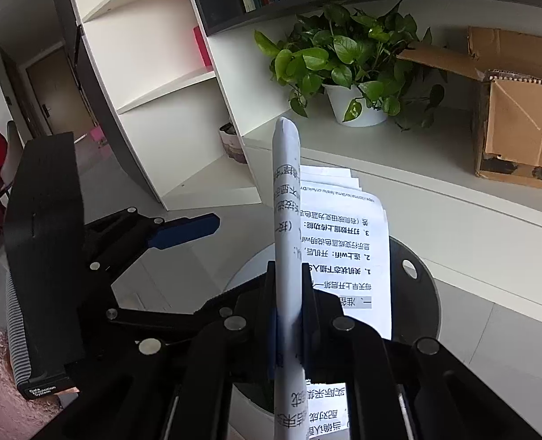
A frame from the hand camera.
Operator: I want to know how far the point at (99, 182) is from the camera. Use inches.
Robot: 65.9 in
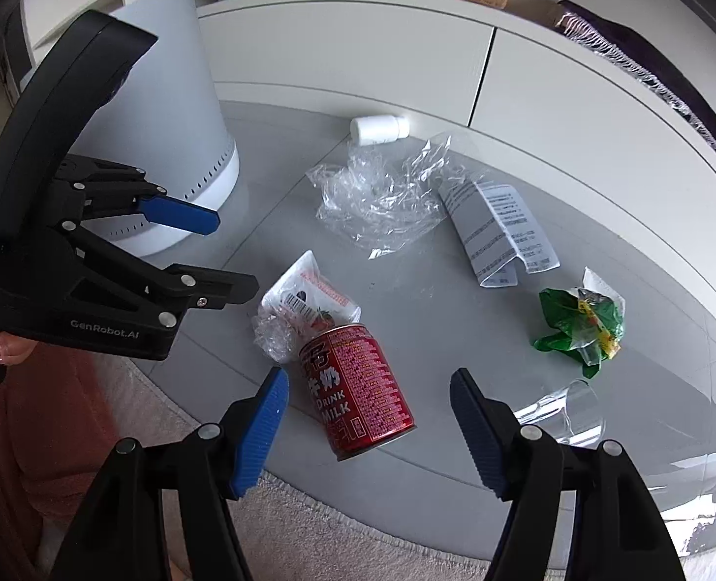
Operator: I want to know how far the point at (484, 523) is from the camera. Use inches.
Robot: 7.2 in
